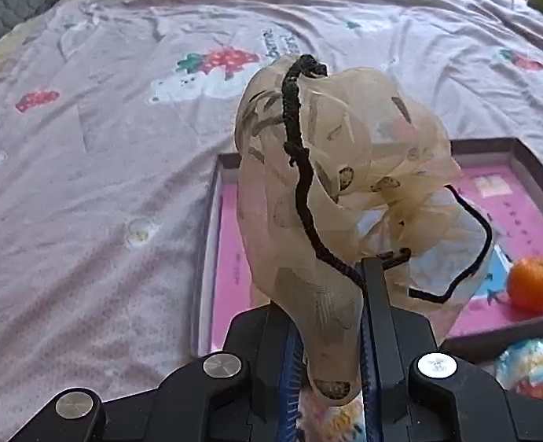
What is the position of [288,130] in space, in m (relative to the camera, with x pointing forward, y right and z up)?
(0.084, 0.003, 0.016)

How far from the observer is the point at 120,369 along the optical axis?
12.16 inches

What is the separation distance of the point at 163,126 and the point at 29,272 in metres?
0.239

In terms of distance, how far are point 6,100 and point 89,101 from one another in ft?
0.466

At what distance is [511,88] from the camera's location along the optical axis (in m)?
0.569

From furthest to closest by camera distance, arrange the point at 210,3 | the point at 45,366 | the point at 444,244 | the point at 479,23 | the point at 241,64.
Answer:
the point at 210,3 > the point at 479,23 > the point at 241,64 > the point at 45,366 > the point at 444,244

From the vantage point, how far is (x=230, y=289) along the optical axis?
1.185 feet

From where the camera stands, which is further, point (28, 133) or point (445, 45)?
point (445, 45)

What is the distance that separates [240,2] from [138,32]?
221mm

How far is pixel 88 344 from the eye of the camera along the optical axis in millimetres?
324

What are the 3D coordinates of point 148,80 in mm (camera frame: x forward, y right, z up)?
(625, -170, 184)

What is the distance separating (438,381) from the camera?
0.076 meters

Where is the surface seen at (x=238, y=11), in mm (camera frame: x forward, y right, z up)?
(817, -67, 373)

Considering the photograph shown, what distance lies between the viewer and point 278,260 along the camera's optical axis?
8.9 cm

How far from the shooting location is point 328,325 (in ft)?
0.300

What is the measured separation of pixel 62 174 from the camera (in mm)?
476

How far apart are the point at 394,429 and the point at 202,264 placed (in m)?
0.289

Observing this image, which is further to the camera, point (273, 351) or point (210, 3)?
point (210, 3)

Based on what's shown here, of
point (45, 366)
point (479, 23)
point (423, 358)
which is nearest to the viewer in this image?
point (423, 358)

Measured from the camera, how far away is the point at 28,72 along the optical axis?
2.178ft

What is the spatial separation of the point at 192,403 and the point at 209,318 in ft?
0.859

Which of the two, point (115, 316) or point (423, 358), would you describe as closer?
point (423, 358)

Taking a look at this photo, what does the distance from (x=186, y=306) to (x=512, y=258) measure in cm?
25.5
